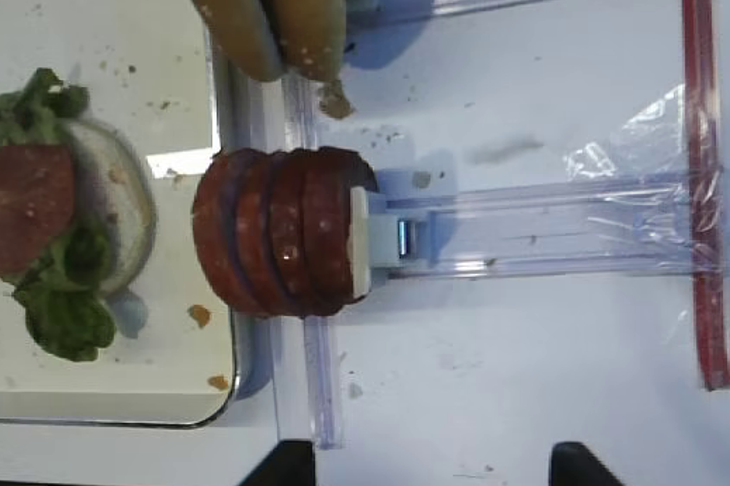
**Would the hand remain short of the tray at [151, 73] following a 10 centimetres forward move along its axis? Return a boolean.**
True

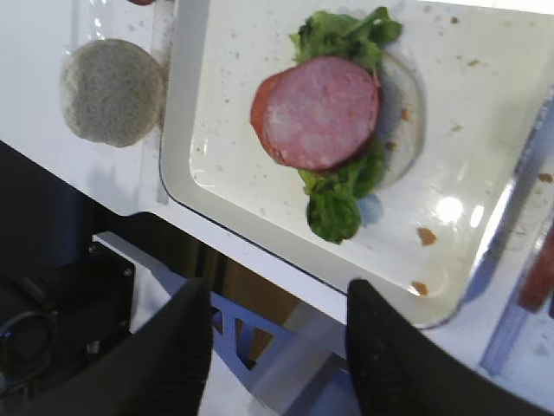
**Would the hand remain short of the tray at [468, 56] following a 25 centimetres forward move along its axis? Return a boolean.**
False

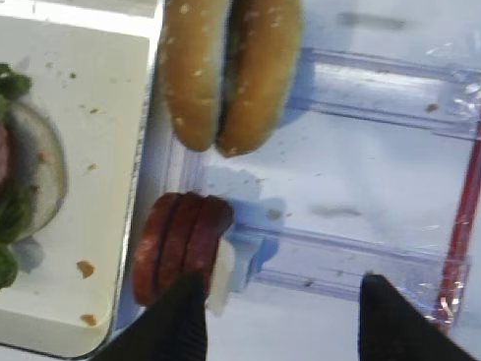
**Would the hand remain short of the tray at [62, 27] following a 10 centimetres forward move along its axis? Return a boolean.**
True

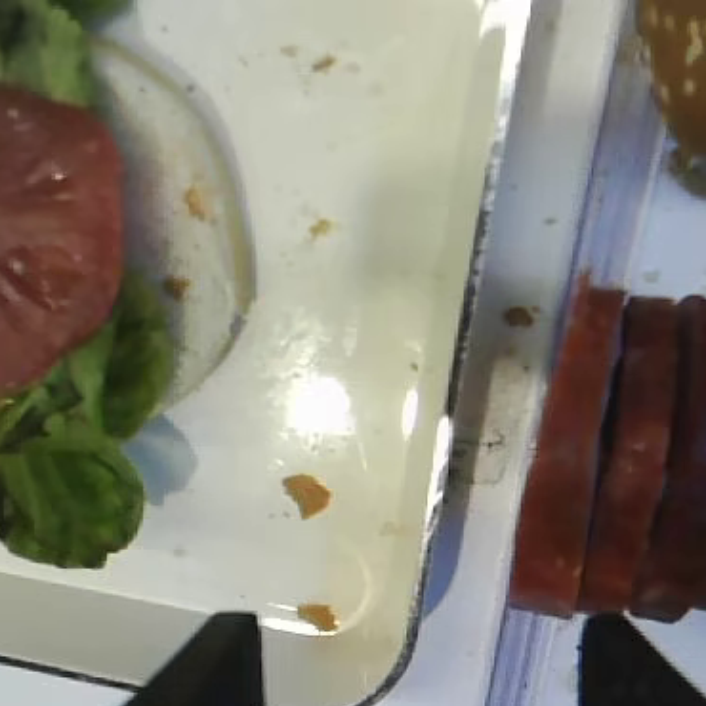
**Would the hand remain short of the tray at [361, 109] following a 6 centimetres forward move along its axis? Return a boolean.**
True

